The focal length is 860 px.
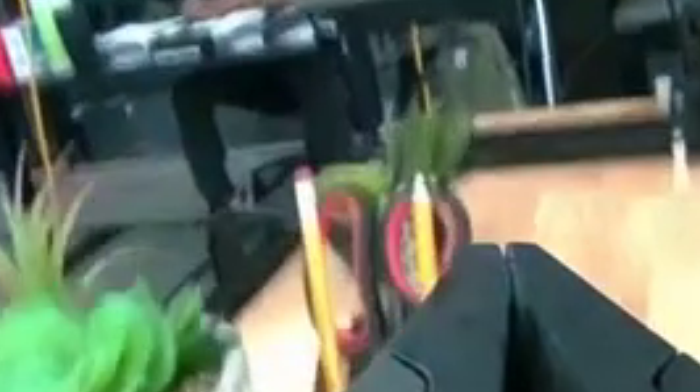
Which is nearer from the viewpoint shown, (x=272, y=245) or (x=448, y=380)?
(x=448, y=380)

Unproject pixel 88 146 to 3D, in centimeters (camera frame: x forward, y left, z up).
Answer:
(417.1, 124.1, 24.6)

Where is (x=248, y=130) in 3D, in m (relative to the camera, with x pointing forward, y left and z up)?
(3.163, 0.365, 0.246)

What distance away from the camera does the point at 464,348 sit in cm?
7.6

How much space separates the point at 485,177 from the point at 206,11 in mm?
1949

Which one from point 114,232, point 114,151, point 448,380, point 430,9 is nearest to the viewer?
point 448,380

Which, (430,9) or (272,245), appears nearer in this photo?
(272,245)

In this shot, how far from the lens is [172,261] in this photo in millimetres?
2976

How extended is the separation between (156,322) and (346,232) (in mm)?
107

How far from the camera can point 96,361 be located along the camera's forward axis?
27.2 cm

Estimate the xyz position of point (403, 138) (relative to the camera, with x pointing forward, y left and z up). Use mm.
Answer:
(610, -40, 42)

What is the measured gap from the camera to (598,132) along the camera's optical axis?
2.556 ft

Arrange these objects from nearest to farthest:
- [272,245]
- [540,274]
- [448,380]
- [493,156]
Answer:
1. [448,380]
2. [540,274]
3. [272,245]
4. [493,156]

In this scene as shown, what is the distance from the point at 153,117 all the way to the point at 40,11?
164.5 centimetres

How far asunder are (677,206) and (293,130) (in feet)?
8.480

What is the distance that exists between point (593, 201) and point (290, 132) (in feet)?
8.335

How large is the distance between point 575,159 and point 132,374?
0.572m

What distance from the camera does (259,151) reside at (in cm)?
319.3

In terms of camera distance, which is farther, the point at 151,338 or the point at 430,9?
the point at 430,9

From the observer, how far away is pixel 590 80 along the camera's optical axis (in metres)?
1.071

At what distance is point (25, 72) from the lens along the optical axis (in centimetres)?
241.2

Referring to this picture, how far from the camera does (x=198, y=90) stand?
9.363ft

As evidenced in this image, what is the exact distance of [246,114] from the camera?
313.1cm
